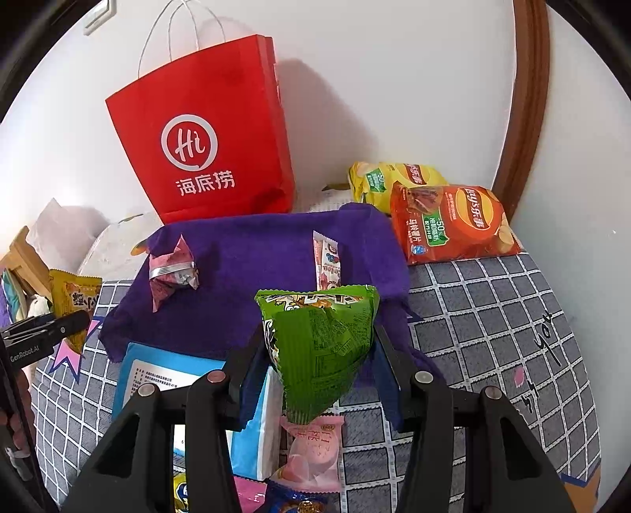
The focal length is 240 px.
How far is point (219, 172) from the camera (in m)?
0.285
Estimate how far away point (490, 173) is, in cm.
42.8
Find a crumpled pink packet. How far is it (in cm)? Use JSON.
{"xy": [174, 271], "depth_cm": 25.6}
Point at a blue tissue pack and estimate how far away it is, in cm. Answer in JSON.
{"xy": [158, 374], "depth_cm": 15.6}
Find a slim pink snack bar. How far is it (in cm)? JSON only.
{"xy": [324, 260], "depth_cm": 25.5}
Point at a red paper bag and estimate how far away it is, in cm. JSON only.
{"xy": [204, 145], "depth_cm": 25.3}
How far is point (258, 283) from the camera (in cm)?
28.4
